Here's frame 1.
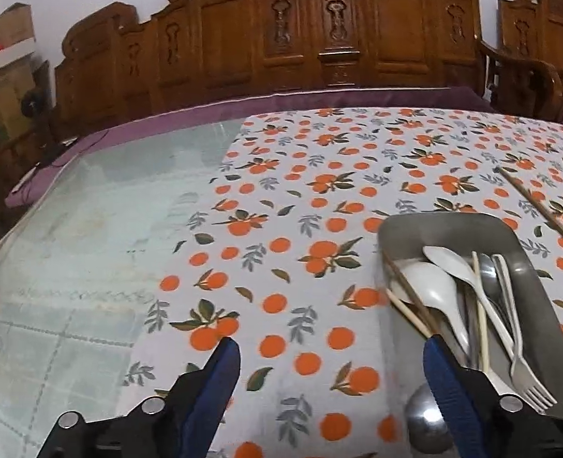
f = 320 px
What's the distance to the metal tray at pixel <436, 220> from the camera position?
~251 mm

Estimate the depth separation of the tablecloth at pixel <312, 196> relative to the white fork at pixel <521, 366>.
~221 mm

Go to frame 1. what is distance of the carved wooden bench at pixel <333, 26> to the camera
~1071 mm

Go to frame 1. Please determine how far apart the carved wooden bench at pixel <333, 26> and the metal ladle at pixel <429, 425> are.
~1308 mm

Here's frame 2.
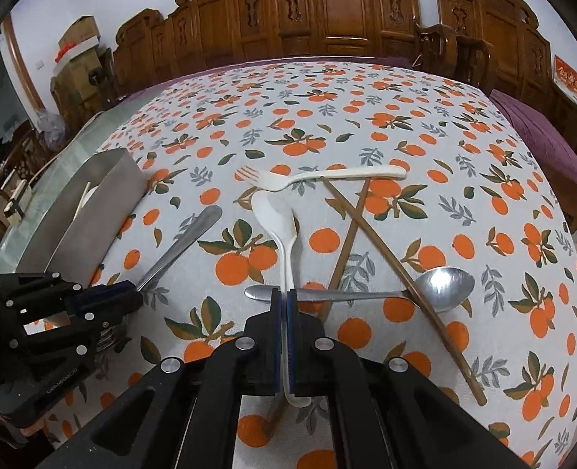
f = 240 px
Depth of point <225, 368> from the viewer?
~65 mm

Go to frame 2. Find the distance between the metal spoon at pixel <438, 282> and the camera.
~120 mm

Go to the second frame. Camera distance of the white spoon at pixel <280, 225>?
~166 mm

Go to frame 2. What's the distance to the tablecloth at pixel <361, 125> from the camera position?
~248 mm

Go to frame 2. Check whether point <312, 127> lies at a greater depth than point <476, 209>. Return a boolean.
true

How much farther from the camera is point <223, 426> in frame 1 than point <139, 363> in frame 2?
66 mm

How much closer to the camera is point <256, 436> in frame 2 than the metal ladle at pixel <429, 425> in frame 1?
63 mm

